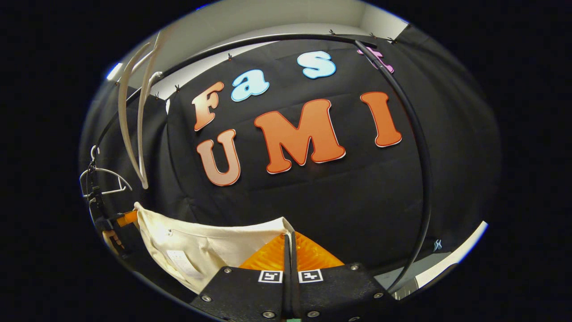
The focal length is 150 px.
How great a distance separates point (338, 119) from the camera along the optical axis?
0.60m

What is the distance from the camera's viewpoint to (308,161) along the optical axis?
0.64 m

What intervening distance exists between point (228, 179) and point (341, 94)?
2.526 ft

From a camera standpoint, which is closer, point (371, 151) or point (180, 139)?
point (371, 151)

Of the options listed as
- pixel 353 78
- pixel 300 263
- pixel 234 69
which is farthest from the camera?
pixel 234 69

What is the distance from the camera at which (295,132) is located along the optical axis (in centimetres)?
63.5

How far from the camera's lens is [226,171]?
28.94 inches

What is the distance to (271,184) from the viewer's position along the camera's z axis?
2.247 ft

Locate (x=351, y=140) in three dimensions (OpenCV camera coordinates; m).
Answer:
(0.295, -0.126, 0.597)

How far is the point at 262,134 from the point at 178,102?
0.98 m

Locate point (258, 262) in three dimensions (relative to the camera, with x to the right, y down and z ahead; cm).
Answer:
(-2.3, 8.8, 8.7)

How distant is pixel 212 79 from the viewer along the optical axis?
77.7 centimetres

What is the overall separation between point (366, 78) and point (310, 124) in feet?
1.54

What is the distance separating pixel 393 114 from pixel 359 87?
0.768 feet

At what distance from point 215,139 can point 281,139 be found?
0.41 m

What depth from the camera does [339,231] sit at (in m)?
0.65

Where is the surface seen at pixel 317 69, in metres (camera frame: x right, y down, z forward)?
(0.165, -0.598, 0.612)

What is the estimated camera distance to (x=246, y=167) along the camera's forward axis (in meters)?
0.69

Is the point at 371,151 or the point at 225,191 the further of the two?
the point at 225,191

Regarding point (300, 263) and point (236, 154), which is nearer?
point (300, 263)

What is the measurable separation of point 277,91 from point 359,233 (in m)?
0.98

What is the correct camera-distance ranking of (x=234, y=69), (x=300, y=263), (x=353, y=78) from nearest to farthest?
(x=300, y=263) < (x=353, y=78) < (x=234, y=69)

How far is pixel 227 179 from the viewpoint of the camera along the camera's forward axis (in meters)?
0.72
